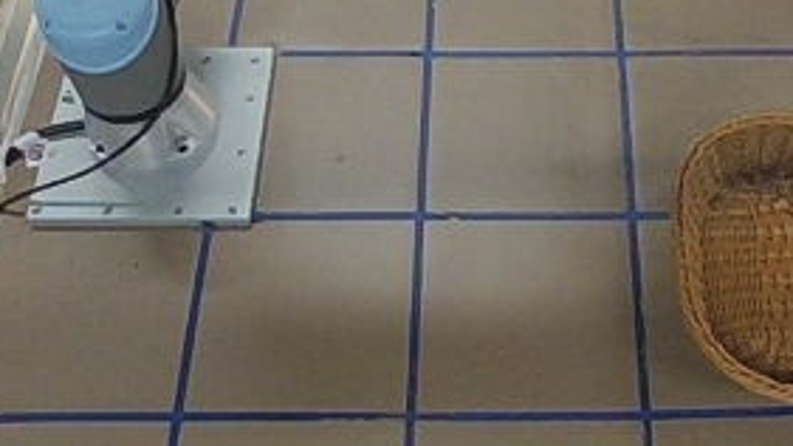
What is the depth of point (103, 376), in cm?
108.7
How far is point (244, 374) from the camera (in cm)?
108.9
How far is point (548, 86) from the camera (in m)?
1.277
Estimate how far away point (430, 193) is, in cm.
119.9
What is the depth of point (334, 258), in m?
1.159
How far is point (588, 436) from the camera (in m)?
1.054
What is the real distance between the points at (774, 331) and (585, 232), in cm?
23.6
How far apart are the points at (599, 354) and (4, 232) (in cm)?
68.4
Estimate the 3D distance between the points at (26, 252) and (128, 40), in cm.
29.2
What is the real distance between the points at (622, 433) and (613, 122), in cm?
39.7
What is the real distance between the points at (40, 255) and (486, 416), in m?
0.533
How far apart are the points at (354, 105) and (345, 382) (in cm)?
36.3
